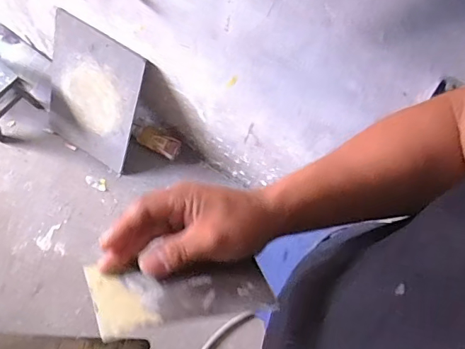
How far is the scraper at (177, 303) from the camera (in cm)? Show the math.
Edge pixels: (92, 304), (263, 277)
Actual size ≈ 12.9 cm
Size in the image = √((263 - 92)² + (304 - 277)²) = 173 px
Focal length ≈ 440 px
Depth = focal length · actual size / size in the image = 440 · 12.9 / 173 = 32.8 cm
